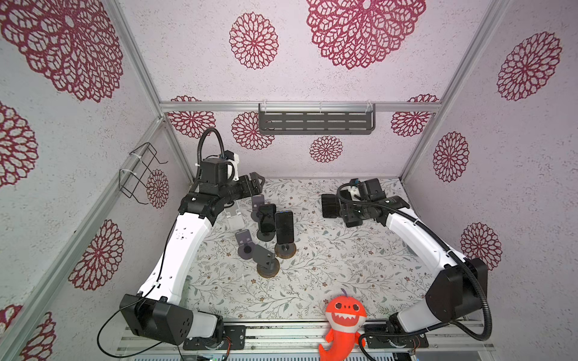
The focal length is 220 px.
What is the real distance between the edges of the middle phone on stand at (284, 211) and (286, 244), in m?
0.143
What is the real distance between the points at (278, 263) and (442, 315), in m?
0.588
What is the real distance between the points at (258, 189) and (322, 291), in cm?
48.2
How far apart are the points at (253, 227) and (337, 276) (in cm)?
42.9
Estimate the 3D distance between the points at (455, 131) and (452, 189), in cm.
23.6
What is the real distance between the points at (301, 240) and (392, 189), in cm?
58.3
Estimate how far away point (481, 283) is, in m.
0.443
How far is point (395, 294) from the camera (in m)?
0.850
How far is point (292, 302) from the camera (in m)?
0.831
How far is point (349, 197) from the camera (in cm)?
79.0
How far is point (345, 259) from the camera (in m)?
0.943
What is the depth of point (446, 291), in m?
0.438
